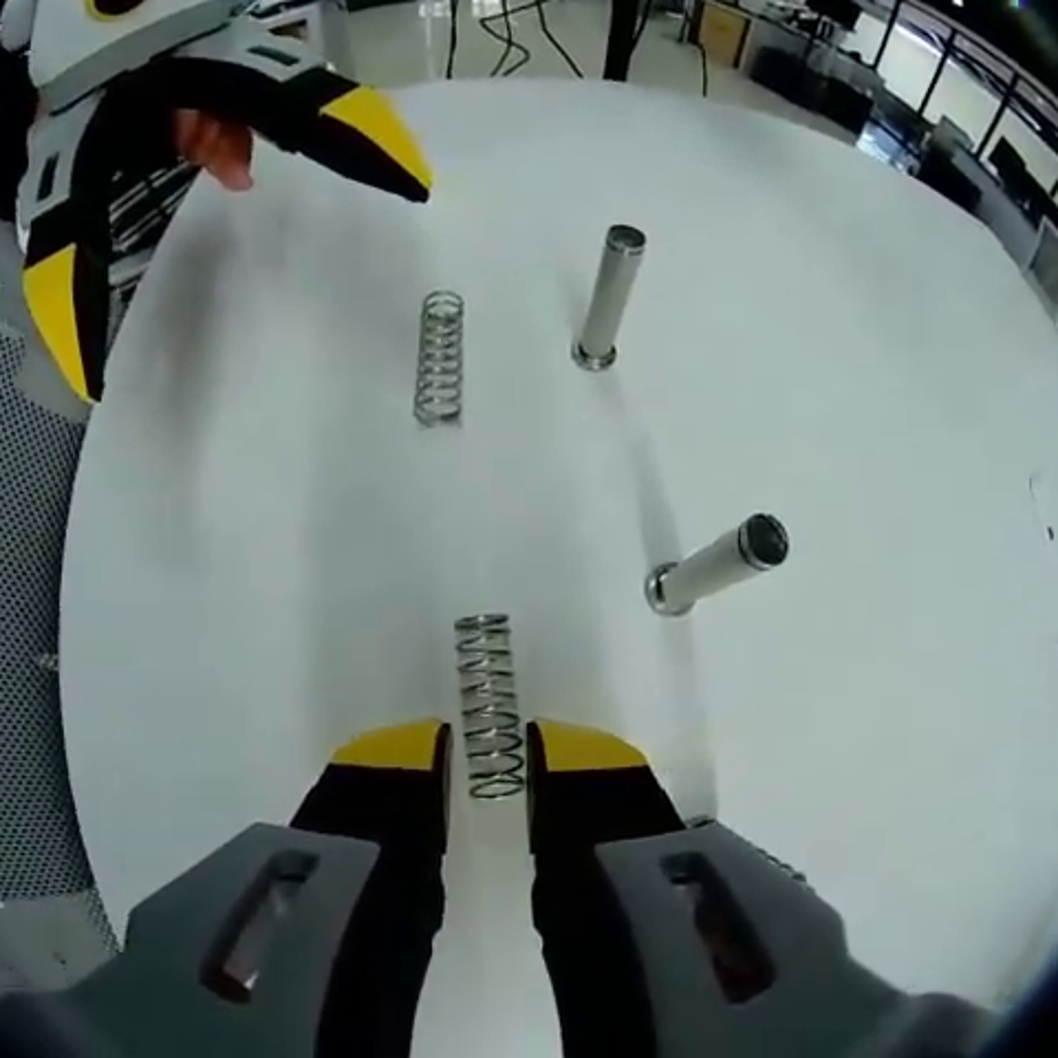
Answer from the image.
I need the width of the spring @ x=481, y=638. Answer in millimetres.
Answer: 16 mm
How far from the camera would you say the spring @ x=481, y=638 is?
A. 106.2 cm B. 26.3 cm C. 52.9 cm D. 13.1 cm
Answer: D
